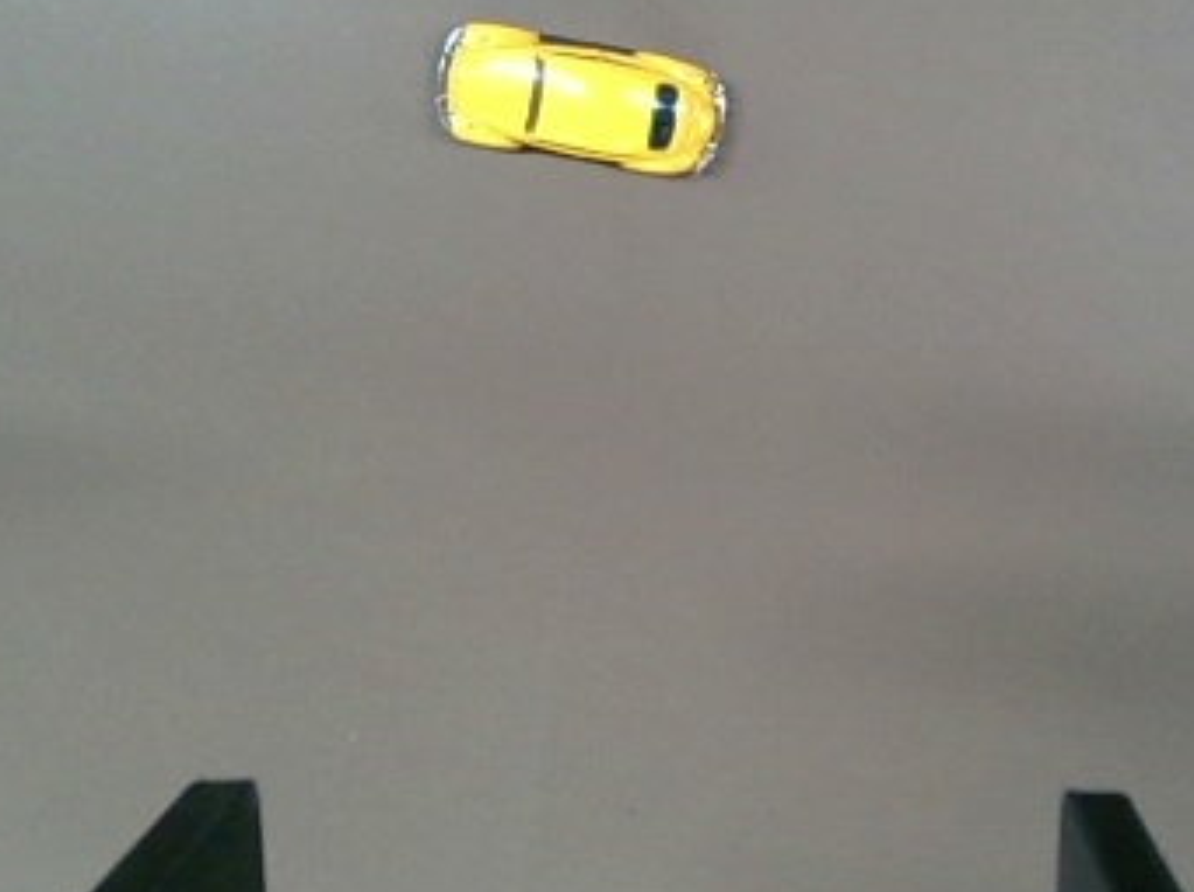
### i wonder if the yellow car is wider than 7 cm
no

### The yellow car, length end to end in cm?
11.1

